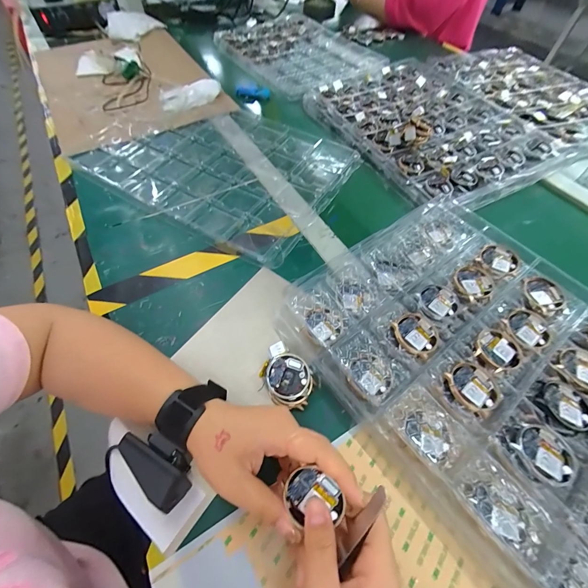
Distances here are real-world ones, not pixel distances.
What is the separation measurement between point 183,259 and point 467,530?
0.42 m

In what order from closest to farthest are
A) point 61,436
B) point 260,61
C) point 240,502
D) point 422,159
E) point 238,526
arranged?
1. point 240,502
2. point 238,526
3. point 422,159
4. point 260,61
5. point 61,436

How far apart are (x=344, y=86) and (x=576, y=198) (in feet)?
1.65

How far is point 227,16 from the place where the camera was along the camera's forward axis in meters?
0.92

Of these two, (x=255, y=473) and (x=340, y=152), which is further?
(x=340, y=152)

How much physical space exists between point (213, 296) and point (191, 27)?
1.15m

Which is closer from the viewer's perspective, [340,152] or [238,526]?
[238,526]

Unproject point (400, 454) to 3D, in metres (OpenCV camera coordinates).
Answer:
(0.098, 0.150, 0.289)

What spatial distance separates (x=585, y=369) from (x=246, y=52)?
100.1 cm

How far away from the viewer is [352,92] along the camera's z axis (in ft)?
2.14

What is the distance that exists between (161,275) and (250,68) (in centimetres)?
71.4

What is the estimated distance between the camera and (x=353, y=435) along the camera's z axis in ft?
0.99

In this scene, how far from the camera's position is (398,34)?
2.900ft

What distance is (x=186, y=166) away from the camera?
0.51 metres

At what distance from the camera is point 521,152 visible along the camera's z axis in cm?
53.6

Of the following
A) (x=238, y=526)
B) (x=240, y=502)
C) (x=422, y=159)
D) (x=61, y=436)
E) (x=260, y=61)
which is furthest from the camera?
(x=61, y=436)

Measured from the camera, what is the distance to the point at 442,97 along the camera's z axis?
2.084 feet

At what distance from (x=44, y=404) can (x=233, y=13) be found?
56.81 inches

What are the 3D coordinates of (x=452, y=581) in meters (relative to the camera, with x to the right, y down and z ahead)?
(0.125, 0.227, 0.250)

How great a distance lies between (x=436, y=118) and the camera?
59.8cm

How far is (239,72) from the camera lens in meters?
0.89

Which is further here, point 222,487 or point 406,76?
point 406,76

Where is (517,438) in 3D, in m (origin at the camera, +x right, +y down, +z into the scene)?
(0.193, 0.125, 0.271)
